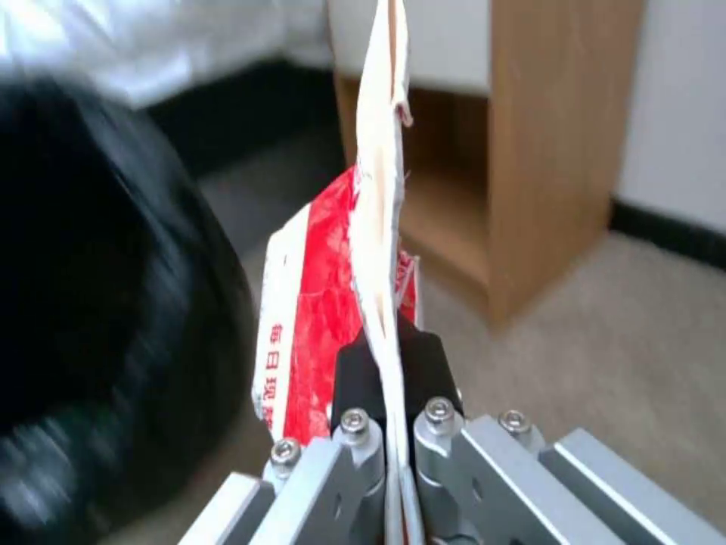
Let me know how far beyond the spot at (582,384) the spot at (613,203) sits along the viewing direction. No need to be exact. Don't use digits. One hundred sixty-five millimetres
Would the spot at (564,98) be farther from the viewpoint than the spot at (699,428)? Yes
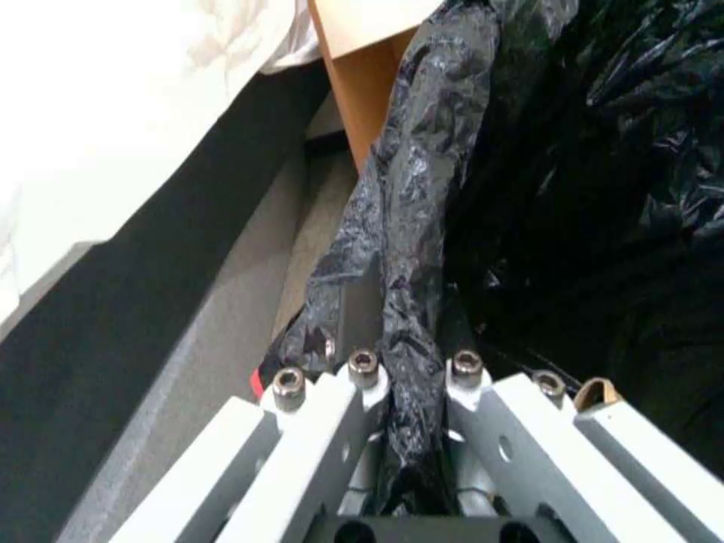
Let me know how far beyond the spot at (257,84) the spot at (336,174) sits along the viewing direction. No need to be exact. Don't use digits. Four hundred twenty-one millimetres
Would the spot at (153,145) be farther from the viewpoint than the spot at (573,165)? Yes
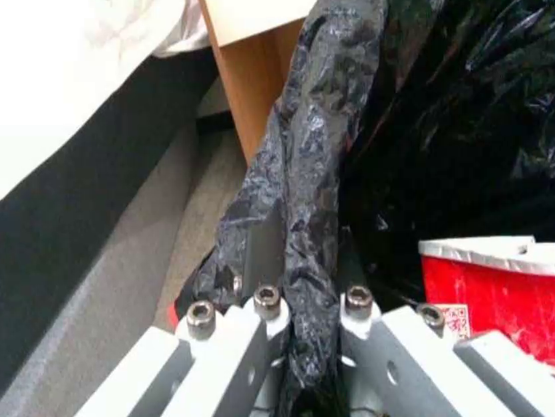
Let me know how far beyond the spot at (78,5) the spot at (299,7) sits along the viewing direction. No need to be exact. Don't use digits. One hundred seventy-one millimetres
Would the spot at (257,69) be farther from the viewpoint than the spot at (59,35)? Yes
